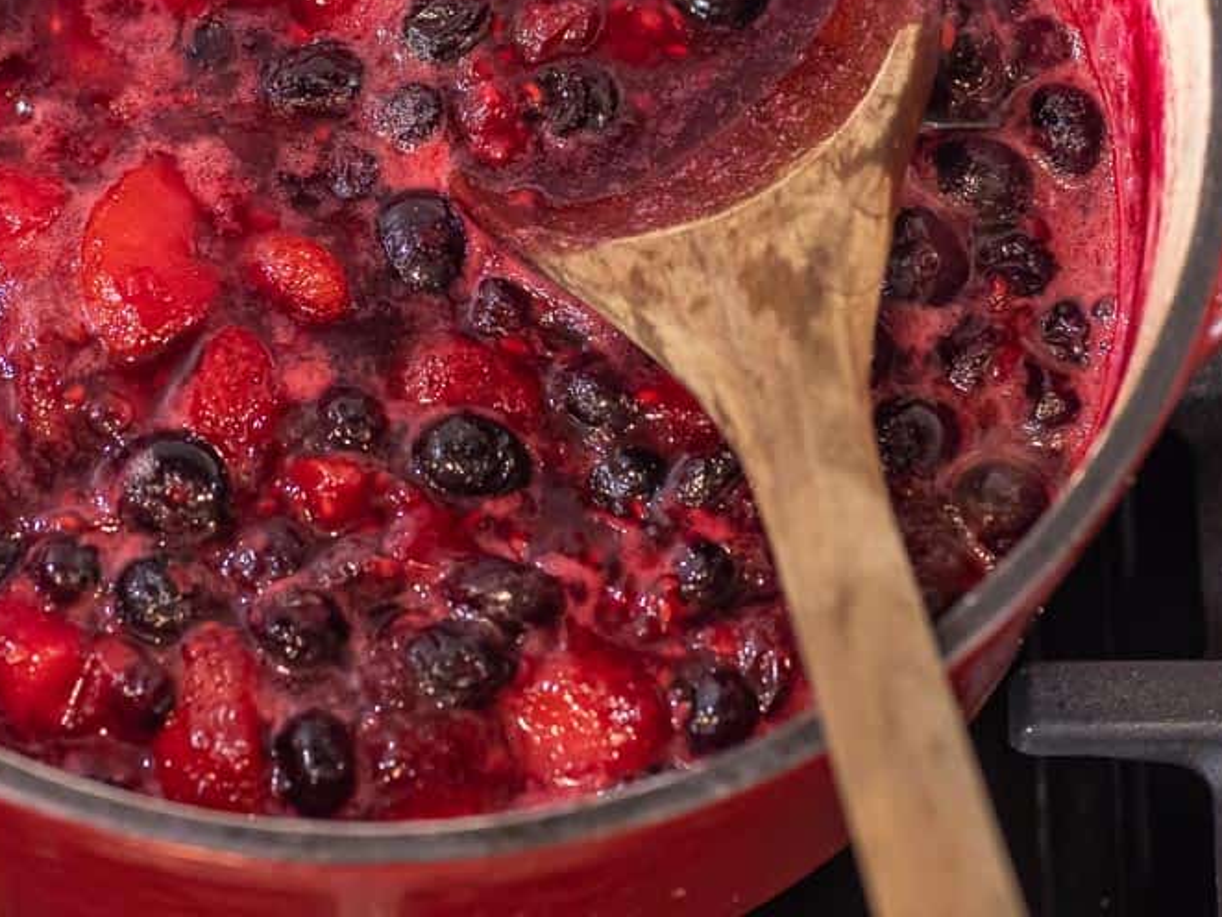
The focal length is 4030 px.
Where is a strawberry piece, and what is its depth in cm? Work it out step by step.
Position in the image: (143, 263)
Endpoints: (135, 361), (148, 158)
Size in the image = sqrt((148 - 135)**2 + (361 - 158)**2) = 203 px
True size ~ 3.1 cm
Distance from the camera = focal length * true size / size in the image = 4030 * 3.1 / 203 = 61.5 cm
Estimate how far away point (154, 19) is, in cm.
64.2
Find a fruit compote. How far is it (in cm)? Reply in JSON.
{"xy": [248, 146], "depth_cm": 62.9}
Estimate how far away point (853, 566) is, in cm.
53.5
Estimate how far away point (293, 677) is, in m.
0.585
